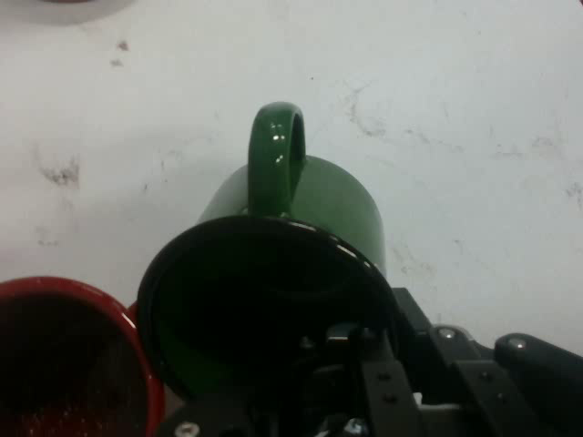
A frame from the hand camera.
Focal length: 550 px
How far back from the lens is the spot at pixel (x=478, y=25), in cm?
33.1 cm from the camera.
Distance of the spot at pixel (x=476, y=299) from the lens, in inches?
Approximately 11.5 in.
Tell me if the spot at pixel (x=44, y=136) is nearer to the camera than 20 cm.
No
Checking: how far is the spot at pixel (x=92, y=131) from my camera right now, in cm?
Roughly 31.8 cm from the viewpoint.
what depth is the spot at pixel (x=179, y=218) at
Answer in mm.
305 mm.
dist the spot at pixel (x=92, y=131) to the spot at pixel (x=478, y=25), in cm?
Best guess: 23.5 cm.
